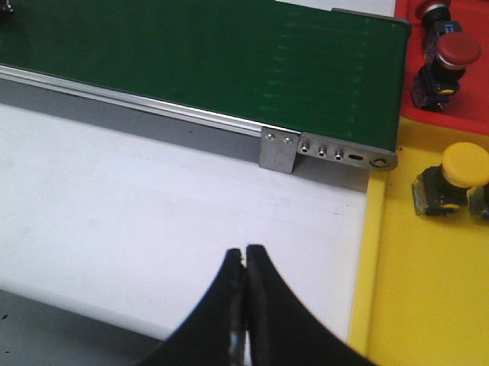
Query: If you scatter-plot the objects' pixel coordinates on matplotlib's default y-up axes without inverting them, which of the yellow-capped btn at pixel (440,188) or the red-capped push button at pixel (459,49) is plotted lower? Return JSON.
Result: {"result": "the red-capped push button"}
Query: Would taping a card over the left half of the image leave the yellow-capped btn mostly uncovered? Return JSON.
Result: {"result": "yes"}
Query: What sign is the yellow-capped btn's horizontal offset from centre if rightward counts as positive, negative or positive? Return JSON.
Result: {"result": "positive"}
